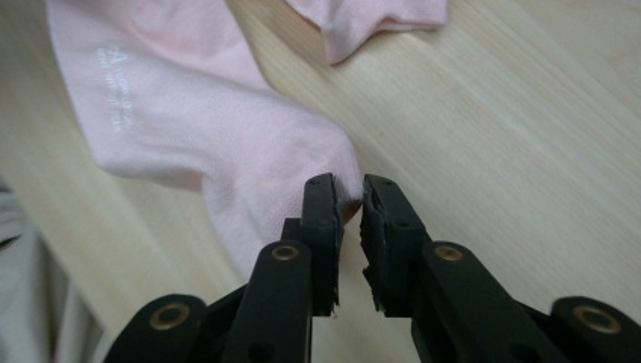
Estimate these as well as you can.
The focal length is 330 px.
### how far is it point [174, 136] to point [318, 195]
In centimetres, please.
4.6 centimeters

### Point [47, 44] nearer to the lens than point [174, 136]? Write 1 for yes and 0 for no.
0

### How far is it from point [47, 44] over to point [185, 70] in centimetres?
12.5 centimeters

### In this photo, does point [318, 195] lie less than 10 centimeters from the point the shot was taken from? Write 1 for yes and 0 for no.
1

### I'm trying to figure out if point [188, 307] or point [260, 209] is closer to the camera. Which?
Point [188, 307]

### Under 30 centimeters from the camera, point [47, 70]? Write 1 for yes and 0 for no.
1

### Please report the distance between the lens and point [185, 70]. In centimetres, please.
10.9 centimeters

